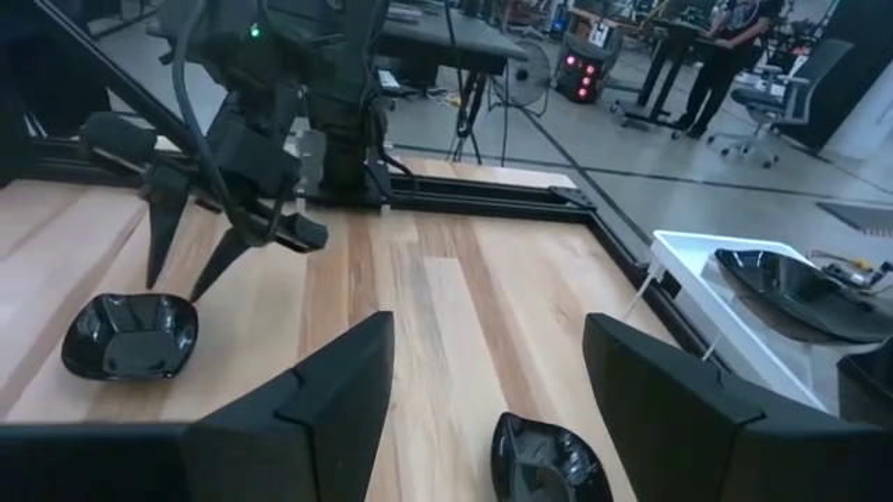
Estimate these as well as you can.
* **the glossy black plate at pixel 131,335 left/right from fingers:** 25.2 cm left.
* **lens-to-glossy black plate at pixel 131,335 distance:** 34.6 cm.
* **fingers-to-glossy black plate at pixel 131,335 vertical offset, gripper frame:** 12.5 cm down.
